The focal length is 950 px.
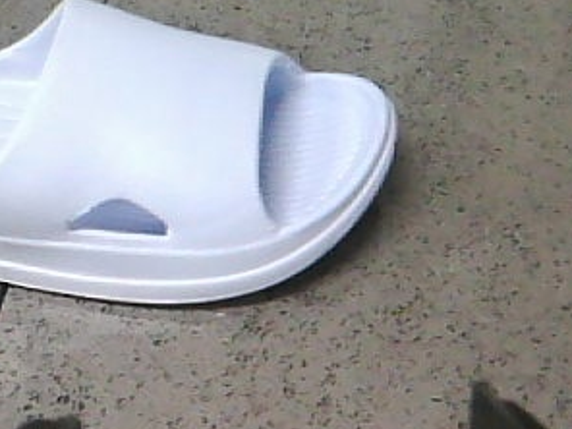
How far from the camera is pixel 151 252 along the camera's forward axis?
11.81 inches

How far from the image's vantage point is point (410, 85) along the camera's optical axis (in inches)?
15.51

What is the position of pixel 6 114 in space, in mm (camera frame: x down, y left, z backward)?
(-36, 100, -338)

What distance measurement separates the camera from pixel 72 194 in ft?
0.960

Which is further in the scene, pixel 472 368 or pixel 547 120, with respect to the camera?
pixel 547 120

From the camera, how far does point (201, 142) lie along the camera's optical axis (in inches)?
11.88

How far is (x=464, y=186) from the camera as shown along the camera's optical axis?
355mm

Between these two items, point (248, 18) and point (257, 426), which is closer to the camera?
point (257, 426)

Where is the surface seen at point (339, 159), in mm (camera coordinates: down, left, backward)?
(-19, -18, -325)

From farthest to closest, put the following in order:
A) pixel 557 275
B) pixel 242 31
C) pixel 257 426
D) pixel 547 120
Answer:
1. pixel 242 31
2. pixel 547 120
3. pixel 557 275
4. pixel 257 426

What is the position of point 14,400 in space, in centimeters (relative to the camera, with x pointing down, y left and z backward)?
(5.7, 8.2, -28.6)

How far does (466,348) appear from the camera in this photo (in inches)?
12.05

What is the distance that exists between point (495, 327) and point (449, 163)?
0.252 ft

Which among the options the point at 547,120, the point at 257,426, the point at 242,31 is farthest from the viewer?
the point at 242,31

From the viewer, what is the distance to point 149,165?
0.296 m

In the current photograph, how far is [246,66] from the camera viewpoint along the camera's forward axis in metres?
0.326

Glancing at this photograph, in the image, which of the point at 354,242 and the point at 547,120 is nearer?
the point at 354,242

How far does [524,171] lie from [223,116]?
4.84 inches

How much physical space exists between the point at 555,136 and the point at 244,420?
17.4 cm

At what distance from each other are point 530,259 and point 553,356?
0.040m

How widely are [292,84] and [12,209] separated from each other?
0.377 ft

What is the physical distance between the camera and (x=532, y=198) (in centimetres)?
35.2

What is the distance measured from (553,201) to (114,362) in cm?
16.8
